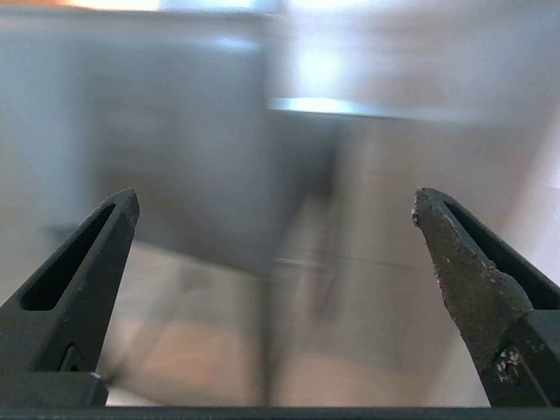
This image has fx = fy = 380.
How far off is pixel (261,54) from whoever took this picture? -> Pixel (261,54) sits about 28.0 centimetres away.
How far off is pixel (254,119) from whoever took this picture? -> Pixel (254,119) sits about 30.5 centimetres away.
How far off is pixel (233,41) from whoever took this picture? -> Pixel (233,41) sits about 27.7 centimetres away.
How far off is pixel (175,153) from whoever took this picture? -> Pixel (175,153) sits about 34.6 centimetres away.
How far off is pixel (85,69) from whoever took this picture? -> Pixel (85,69) sits about 32.7 centimetres away.
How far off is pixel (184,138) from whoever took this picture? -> Pixel (184,138) sits about 33.4 centimetres away.
